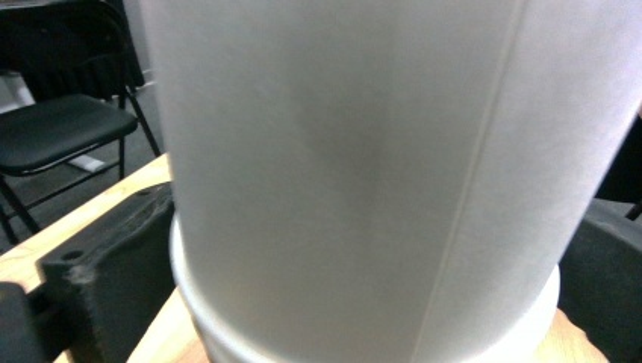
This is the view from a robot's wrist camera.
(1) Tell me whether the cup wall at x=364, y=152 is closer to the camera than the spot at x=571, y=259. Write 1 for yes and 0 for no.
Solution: 1
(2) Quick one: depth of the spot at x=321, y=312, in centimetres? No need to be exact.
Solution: 5 centimetres.
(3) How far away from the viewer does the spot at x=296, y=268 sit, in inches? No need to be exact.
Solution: 2 inches.
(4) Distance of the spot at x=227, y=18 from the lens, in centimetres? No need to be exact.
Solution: 4 centimetres.
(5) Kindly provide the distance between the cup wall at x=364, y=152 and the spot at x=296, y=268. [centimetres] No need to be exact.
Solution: 2 centimetres.
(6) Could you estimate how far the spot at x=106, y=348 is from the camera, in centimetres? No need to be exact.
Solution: 6 centimetres.
